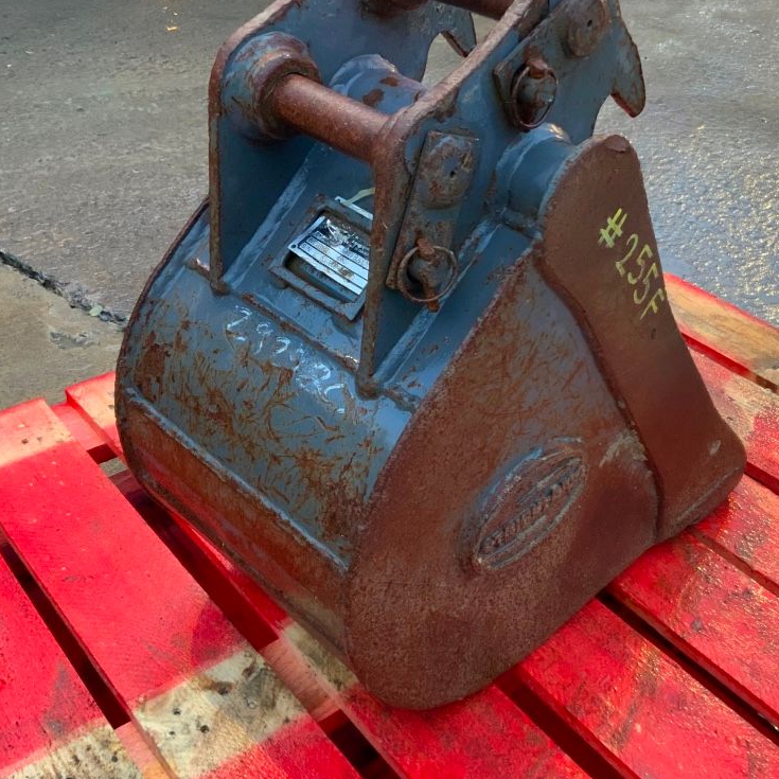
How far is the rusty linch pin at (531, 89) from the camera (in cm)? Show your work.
Edges: (542, 59), (521, 129)
Physical size ≈ 4.6 cm
Size in pixels = √((542 - 521)² + (129 - 59)²) = 73 px
Focal length ≈ 1060 px
Distance = focal length · physical size / size in pixels = 1060 · 4.6 / 73 = 66.8 cm
